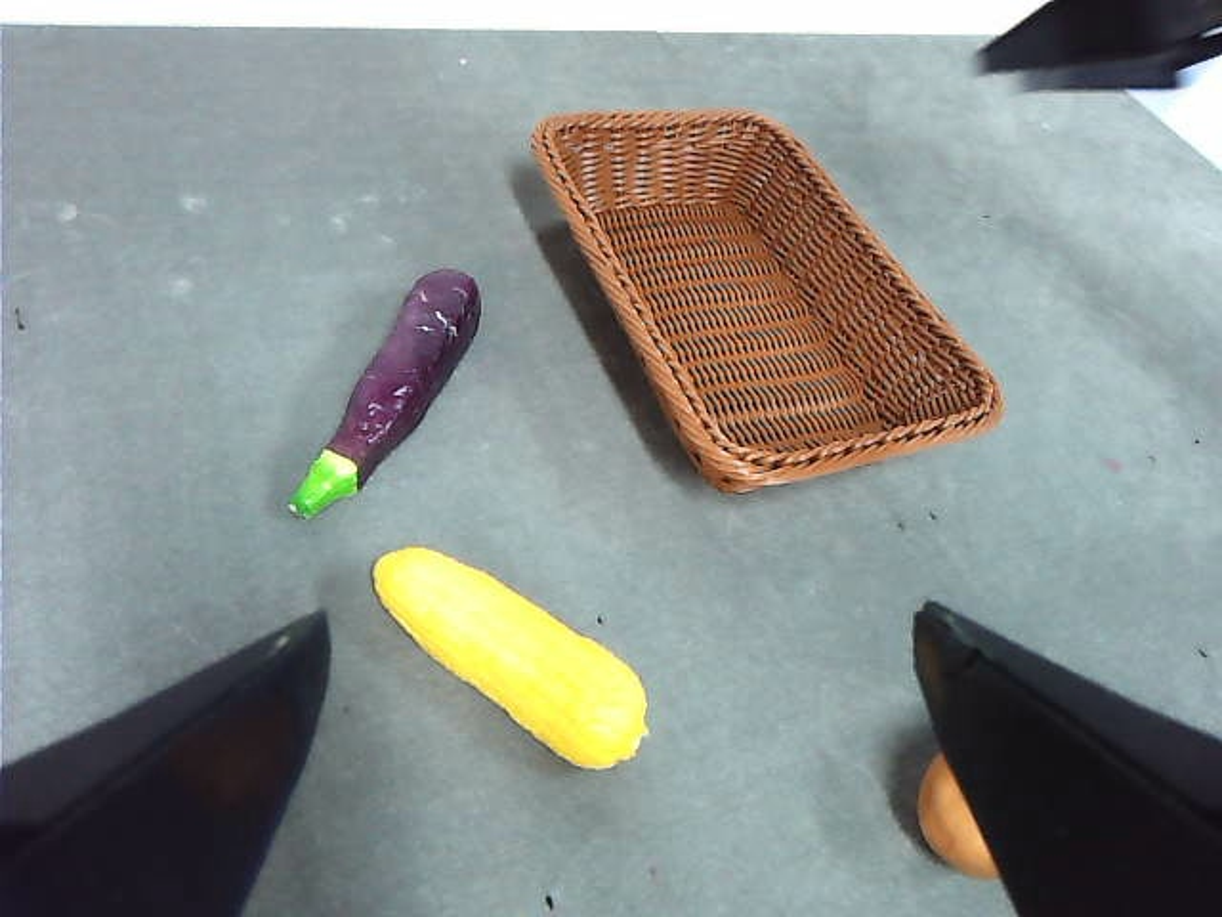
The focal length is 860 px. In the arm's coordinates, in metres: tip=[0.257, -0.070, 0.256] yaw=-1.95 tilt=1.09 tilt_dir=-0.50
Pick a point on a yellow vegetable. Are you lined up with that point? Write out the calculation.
Yellow vegetable: pixel (569, 692)
Going straight down, the gripper lands: below the image
Error right in the image ≈ 0.021 m
Error up in the image ≈ 0.090 m
Image right, in the arm's axes = (cos(yaw), sin(yaw)) = (cos(-1.95), sin(-1.95)) = (-0.370, -0.929)
Image up, in the arm's axes = (-sin(yaw), cos(yaw)) = (0.929, -0.370)
Move = error right * image right + error up * image up = 0.021 * (-0.370, -0.929) + 0.090 * (0.929, -0.370) = (0.076, -0.053) m
New position = tip + move = (0.257, -0.070) + (0.076, -0.053) = (0.333, -0.123) m
Distance to move = sqrt(0.076^2 + (-0.053)^2) = 0.093 m
Lined up (within 0.02 m)? 0.093 >= 0.02, so no
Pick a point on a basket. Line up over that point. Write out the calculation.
Basket: pixel (791, 348)
Going straight down, the gripper lands: below the image
Error right in the image ≈ 0.160 m
Error up in the image ≈ 0.353 m
Image right, in the arm's axes = (cos(yaw), sin(yaw)) = (cos(-1.95), sin(-1.95)) = (-0.370, -0.929)
Image up, in the arm's axes = (-sin(yaw), cos(yaw)) = (0.929, -0.370)
Move = error right * image right + error up * image up = 0.160 * (-0.370, -0.929) + 0.353 * (0.929, -0.370) = (0.269, -0.279) m
New position = tip + move = (0.257, -0.070) + (0.269, -0.279) = (0.526, -0.349) m
Distance to move = sqrt(0.269^2 + (-0.279)^2) = 0.388 m
Lined up before moving (within 0.02 m)? 0.388 >= 0.02, so no
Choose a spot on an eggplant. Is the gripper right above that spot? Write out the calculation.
Eggplant: pixel (430, 335)
Going straight down, the gripper lands: below the image
Error right in the image ≈ -0.059 m
Error up in the image ≈ 0.279 m
Image right, in the arm's axes = (cos(yaw), sin(yaw)) = (cos(-1.95), sin(-1.95)) = (-0.370, -0.929)
Image up, in the arm's axes = (-sin(yaw), cos(yaw)) = (0.929, -0.370)
Move = error right * image right + error up * image up = -0.059 * (-0.370, -0.929) + 0.279 * (0.929, -0.370) = (0.281, -0.048) m
New position = tip + move = (0.257, -0.070) + (0.281, -0.048) = (0.538, -0.118) m
Distance to move = sqrt(0.281^2 + (-0.048)^2) = 0.285 m
Lined up (within 0.02 m)? 0.285 >= 0.02, so no
